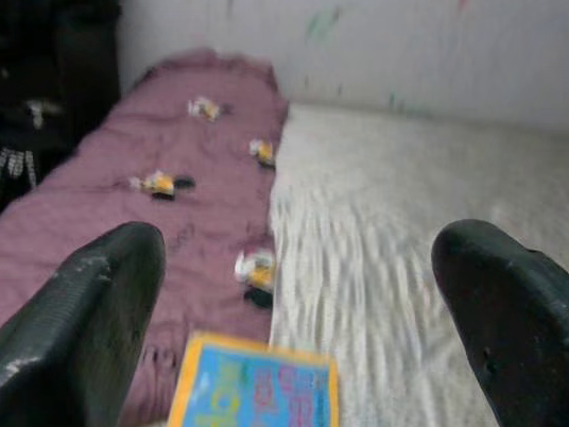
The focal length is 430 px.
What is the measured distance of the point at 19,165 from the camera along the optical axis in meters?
1.171

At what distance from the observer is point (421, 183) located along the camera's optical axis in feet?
3.476

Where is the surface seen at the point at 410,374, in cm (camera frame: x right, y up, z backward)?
(16.4, -21.0, -56.4)

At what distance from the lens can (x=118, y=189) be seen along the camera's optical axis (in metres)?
0.854

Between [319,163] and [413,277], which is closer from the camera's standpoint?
[413,277]

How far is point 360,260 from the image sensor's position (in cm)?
76.6

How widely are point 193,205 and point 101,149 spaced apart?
1.062ft

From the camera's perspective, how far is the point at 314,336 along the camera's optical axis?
60.5 centimetres

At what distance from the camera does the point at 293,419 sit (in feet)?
1.549

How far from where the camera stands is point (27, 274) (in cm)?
61.0

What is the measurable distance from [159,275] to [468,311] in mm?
68

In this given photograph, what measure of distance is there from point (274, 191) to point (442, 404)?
547 millimetres

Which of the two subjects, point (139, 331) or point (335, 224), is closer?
point (139, 331)

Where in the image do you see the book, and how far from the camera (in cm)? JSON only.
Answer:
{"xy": [254, 417], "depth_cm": 46.2}

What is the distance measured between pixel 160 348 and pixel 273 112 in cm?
90.4

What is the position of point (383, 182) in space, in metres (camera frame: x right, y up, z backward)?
(0.235, 0.074, -1.037)

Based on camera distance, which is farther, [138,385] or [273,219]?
[273,219]

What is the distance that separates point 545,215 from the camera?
0.983 meters
